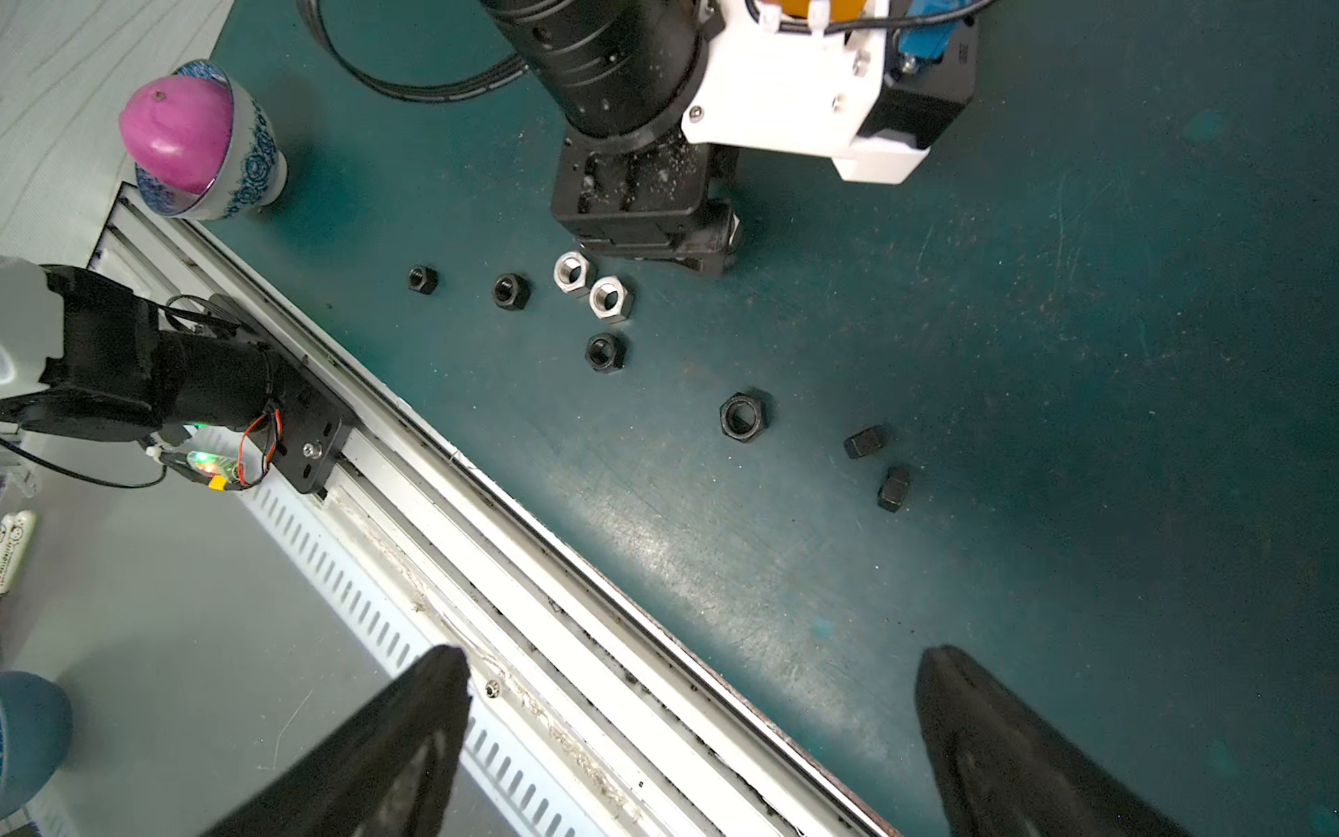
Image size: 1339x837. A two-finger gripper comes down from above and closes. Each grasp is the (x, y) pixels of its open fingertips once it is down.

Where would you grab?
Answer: [[572, 312], [657, 310]]

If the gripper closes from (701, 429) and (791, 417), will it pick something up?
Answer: Yes

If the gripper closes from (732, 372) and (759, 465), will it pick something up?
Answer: Yes

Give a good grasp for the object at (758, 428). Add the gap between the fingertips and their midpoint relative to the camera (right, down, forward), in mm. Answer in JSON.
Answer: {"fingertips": [[726, 457], [763, 378]], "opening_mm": 46, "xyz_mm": [36, 4, 263]}

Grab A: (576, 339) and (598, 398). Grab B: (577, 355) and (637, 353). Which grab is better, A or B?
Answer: B

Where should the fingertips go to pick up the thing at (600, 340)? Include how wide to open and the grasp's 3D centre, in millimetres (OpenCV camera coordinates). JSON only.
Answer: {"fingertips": [[562, 336], [656, 374]], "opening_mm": 70, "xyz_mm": [-46, -32, 293]}

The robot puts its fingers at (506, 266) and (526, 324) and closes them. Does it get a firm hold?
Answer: Yes

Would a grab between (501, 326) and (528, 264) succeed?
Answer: Yes

